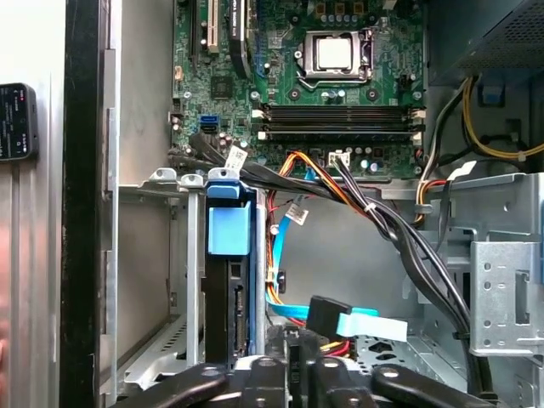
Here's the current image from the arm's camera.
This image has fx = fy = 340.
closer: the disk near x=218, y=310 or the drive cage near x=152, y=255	disk
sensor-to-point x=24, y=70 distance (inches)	13.8
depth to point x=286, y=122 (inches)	12.6
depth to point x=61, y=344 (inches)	6.7
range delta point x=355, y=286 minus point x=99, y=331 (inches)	6.5
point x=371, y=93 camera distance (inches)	12.7
